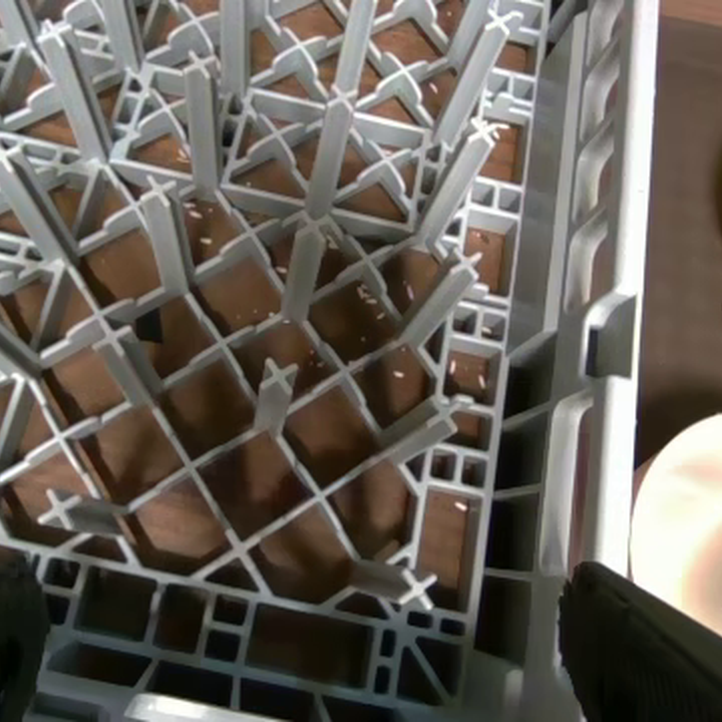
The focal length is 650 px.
In the gripper frame, how far must I translate up or down so I'm aligned with the grey dish rack @ [31, 121]?
(1) 38 millimeters down (2) 38 millimeters up
2
You're trying to reach the grey dish rack @ [31, 121]. Move left or right?
(1) left (2) right
1
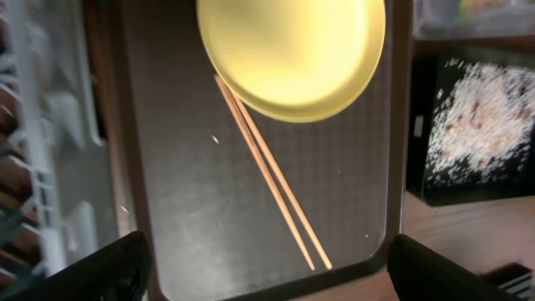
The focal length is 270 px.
In the gripper frame, how far must I translate up or down so I'm aligned with the thin wooden chopstick @ [226, 91]?
10 millimeters up
You're trying to reach the thin wooden chopstick @ [226, 91]. Move left or right?
(1) left (2) right
1
